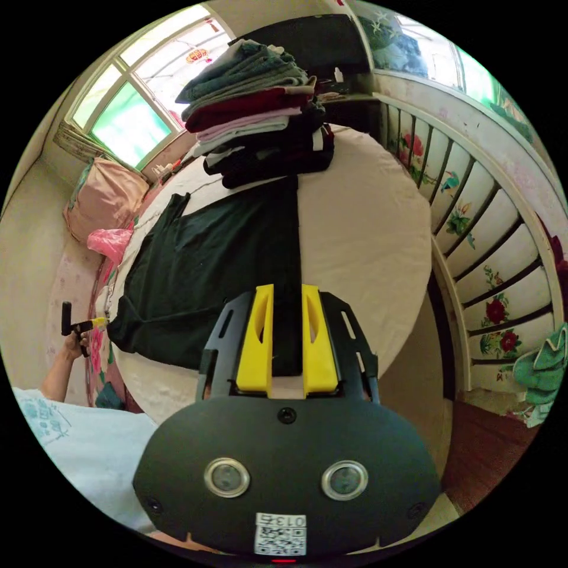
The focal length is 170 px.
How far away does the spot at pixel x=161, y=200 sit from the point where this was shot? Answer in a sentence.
The z-distance from the camera to the spot at pixel x=161, y=200 is 25.3 inches.

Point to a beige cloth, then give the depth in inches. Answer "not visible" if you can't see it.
x=367, y=236, 9.7 inches

